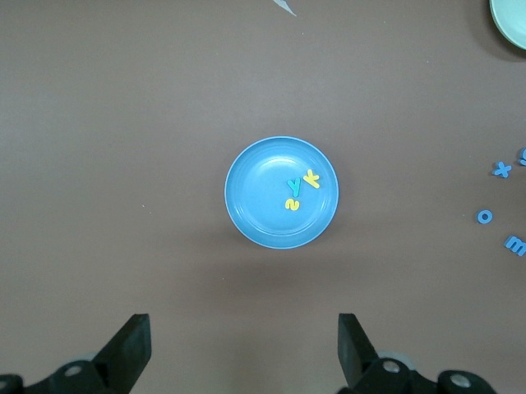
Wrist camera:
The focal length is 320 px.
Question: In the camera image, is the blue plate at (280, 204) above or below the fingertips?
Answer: above

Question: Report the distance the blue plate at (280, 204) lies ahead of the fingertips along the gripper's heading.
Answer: roughly 41.2 cm

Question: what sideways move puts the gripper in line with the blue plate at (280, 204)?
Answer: right 3.7 cm

